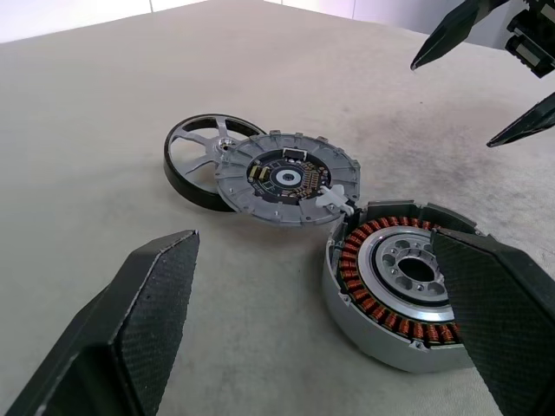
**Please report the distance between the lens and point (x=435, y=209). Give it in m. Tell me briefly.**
Point (x=435, y=209) sits about 0.184 meters away.

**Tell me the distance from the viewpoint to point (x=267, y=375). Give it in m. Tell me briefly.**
About 0.141 meters.

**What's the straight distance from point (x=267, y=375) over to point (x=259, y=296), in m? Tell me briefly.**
Looks like 0.038 meters.

